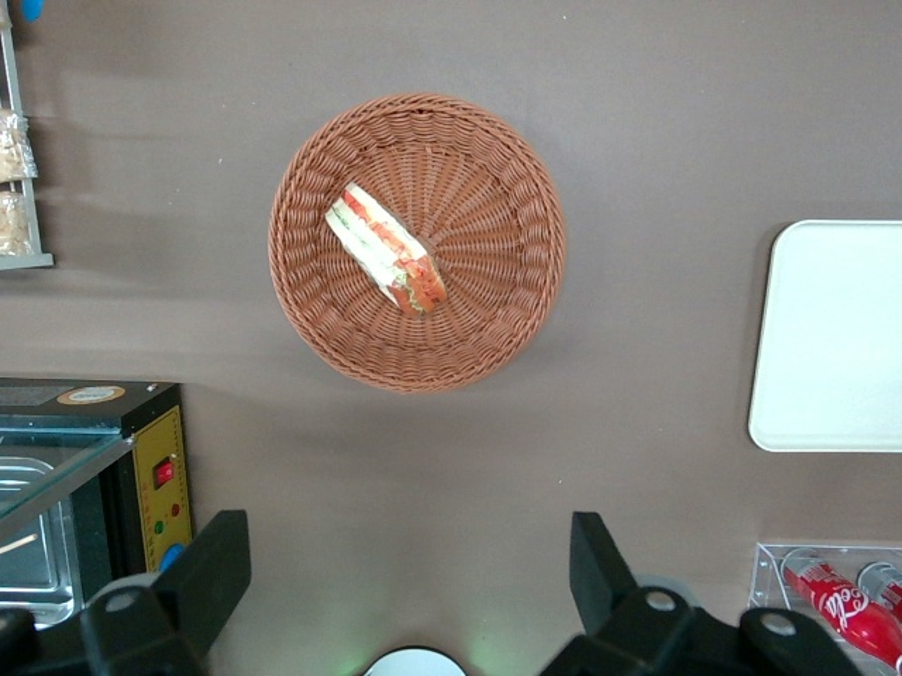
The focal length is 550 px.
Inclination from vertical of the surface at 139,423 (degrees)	2°
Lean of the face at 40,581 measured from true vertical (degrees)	87°
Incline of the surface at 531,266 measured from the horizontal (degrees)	56°
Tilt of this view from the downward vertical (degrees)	12°
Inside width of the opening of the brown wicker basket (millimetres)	274 mm
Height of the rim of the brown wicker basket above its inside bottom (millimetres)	48 mm
